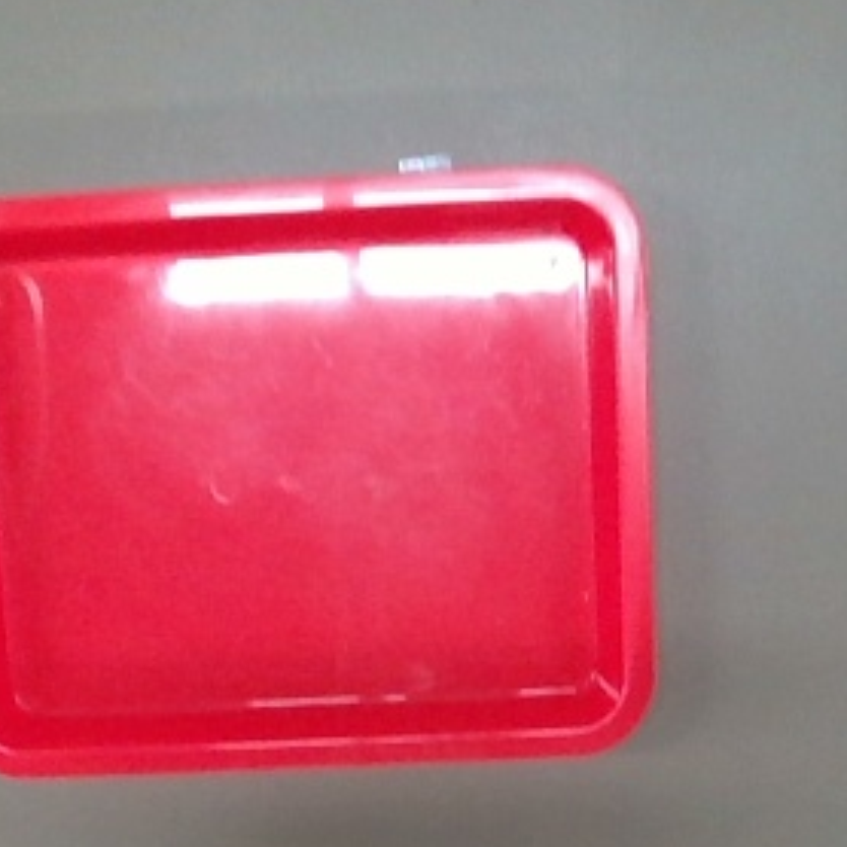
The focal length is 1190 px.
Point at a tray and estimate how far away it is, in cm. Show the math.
Pixel: (287, 455)
Endpoints: (266, 184), (292, 762)
Size in pixels = √((292 - 266)² + (762 - 184)²) = 579 px
Real size ≈ 26.3 cm
Depth = focal length · real size / size in pixels = 1190 · 26.3 / 579 = 54.1 cm
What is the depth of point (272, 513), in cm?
56.4
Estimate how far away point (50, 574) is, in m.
0.57
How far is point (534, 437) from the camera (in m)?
0.55
